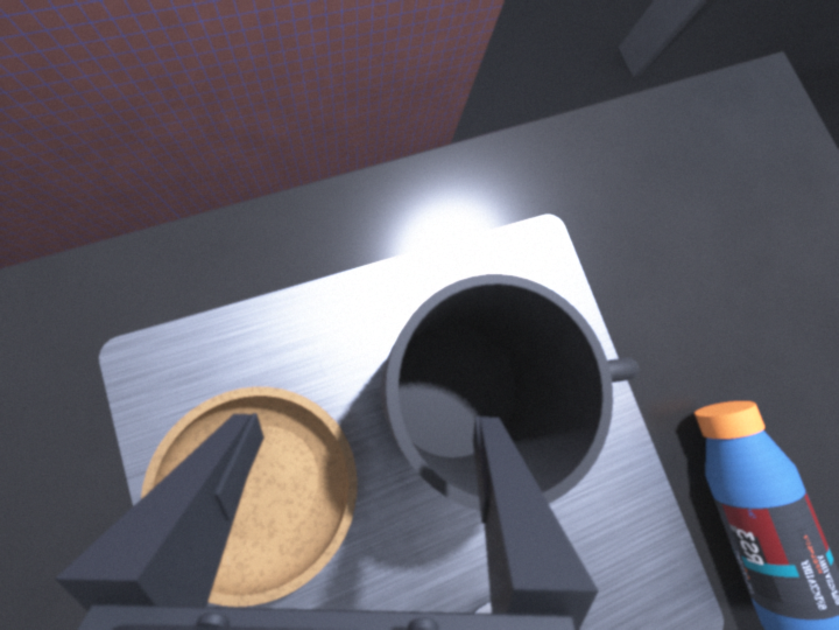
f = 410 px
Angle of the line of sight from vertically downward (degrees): 14°
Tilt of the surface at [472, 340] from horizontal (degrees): 0°
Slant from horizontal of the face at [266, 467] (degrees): 0°
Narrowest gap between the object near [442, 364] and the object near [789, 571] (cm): 7.6 cm
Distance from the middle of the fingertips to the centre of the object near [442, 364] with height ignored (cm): 5.2 cm
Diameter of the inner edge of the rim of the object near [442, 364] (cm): 7.9 cm
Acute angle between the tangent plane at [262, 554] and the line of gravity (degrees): 57°
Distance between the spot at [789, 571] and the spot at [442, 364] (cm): 20.7 cm
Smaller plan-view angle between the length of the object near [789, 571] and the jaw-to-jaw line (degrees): 73°
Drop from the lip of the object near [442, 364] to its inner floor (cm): 8.3 cm
